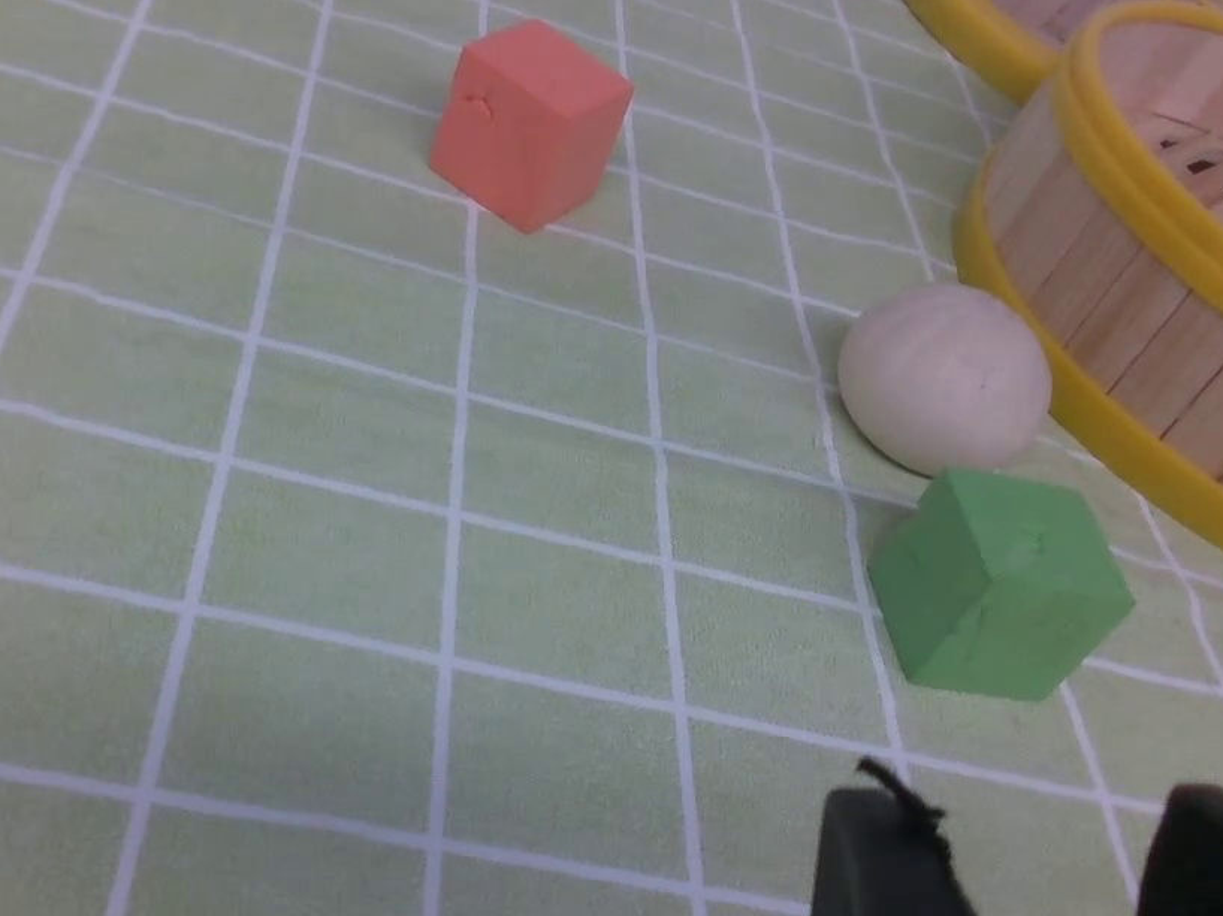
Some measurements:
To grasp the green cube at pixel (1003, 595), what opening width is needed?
5.5 centimetres.
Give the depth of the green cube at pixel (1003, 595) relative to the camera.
27.6 centimetres.
